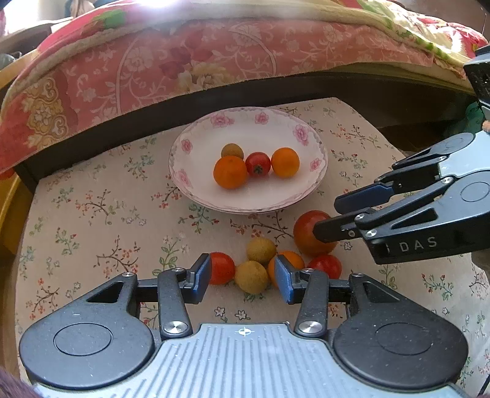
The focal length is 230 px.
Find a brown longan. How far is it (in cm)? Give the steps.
Pixel: (232, 150)
Edges: (221, 149), (242, 151)
Apparent size = √((242 − 221)² + (151 − 149)²) = 21 px
Actual size ≈ 2.4 cm
Depth = focal length × actual size / apparent size = 230 × 2.4 / 21 = 26.3 cm
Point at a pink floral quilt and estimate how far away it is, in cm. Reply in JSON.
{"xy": [183, 61], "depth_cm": 27.3}
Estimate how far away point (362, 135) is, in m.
0.316
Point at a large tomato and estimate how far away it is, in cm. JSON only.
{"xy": [306, 232], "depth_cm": 19.2}
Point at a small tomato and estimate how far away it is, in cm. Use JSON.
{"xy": [258, 163], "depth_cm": 24.3}
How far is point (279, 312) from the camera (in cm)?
17.8
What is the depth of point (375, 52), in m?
0.337
